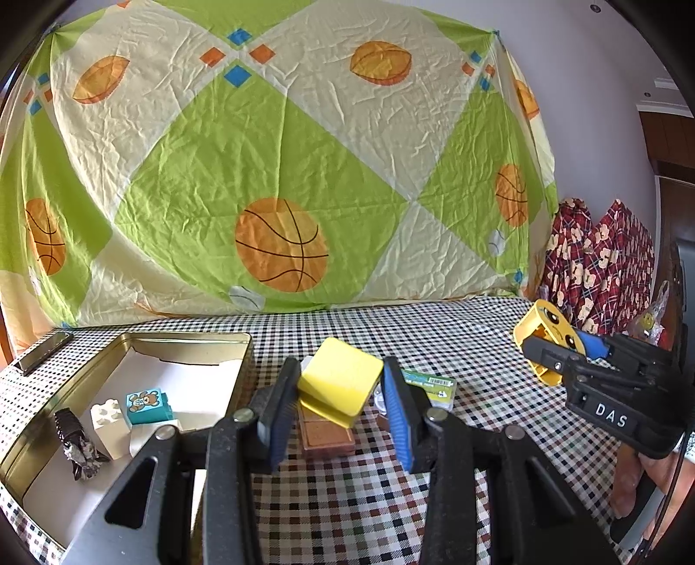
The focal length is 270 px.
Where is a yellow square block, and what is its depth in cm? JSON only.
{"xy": [336, 383], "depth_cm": 10.4}
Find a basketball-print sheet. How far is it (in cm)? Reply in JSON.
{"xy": [196, 157], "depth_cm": 32.8}
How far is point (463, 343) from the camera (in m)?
0.38
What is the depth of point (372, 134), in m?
0.40
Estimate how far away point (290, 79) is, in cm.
33.0
